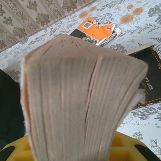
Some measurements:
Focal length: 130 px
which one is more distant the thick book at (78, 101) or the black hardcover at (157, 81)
black hardcover
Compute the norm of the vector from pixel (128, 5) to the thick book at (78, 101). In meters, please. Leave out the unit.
0.500
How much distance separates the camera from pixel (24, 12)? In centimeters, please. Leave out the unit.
55.7
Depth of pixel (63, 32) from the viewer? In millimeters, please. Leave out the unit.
522
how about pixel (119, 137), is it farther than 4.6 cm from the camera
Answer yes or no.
Yes
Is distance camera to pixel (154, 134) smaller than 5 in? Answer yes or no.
No
